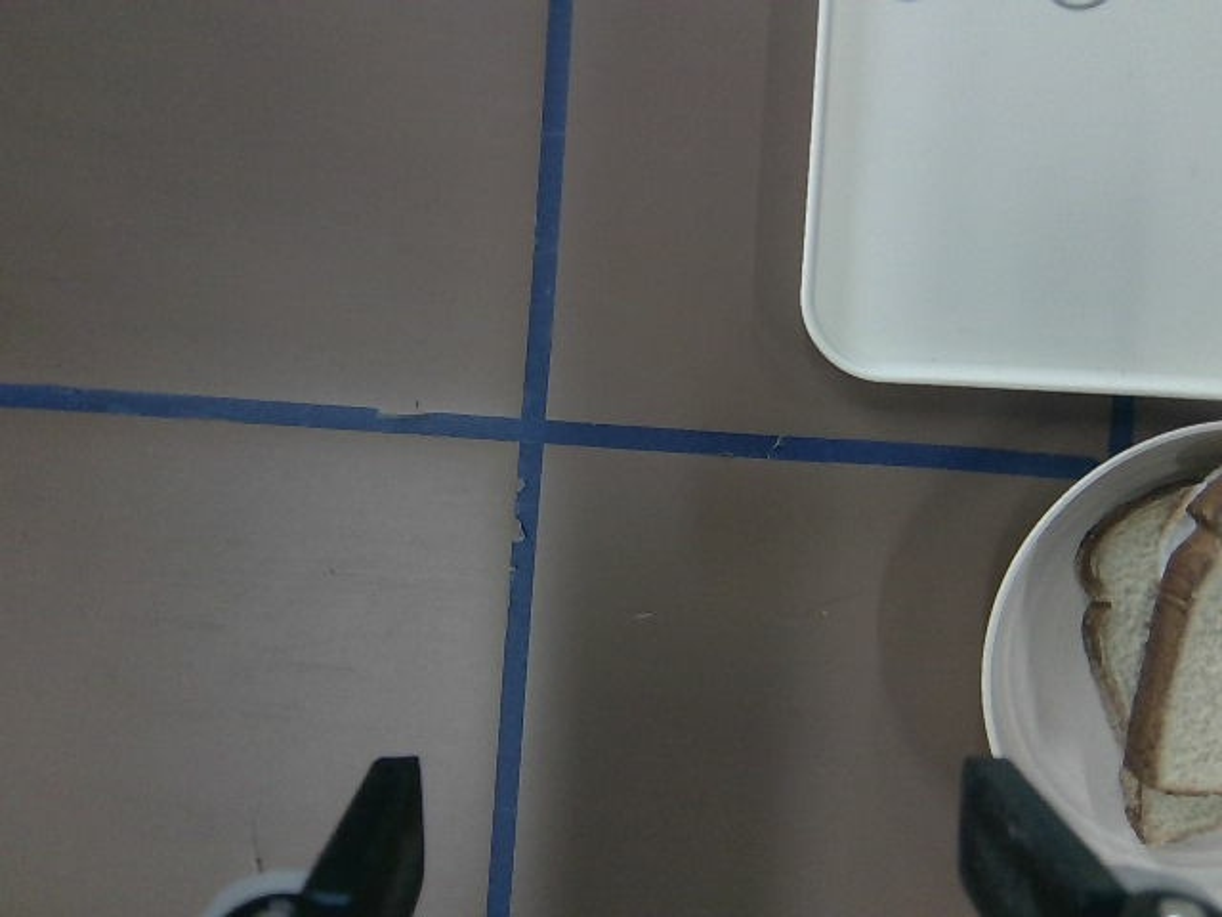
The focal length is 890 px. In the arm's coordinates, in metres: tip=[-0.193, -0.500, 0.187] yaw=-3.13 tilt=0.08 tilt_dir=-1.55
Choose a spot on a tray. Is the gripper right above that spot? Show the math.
Tray: pixel (1016, 186)
Where the gripper would land: (651, 582)
Gap right in the image ≈ 0.150 m
Gap up in the image ≈ 0.157 m
Image right, in the arm's axes = (cos(yaw), sin(yaw)) = (cos(-3.13), sin(-3.13)) = (-1.000, -0.012)
Image up, in the arm's axes = (-sin(yaw), cos(yaw)) = (0.012, -1.000)
Move = gap right * image right + gap up * image up = 0.150 * (-1.000, -0.012) + 0.157 * (0.012, -1.000) = (-0.148, -0.159) m
Goal = tip + move = (-0.193, -0.500) + (-0.148, -0.159) = (-0.341, -0.659) m
Distance to move = sqrt((-0.148)^2 + (-0.159)^2) = 0.217 m
Lined up (within 0.02 m)? 0.217 >= 0.02, so no
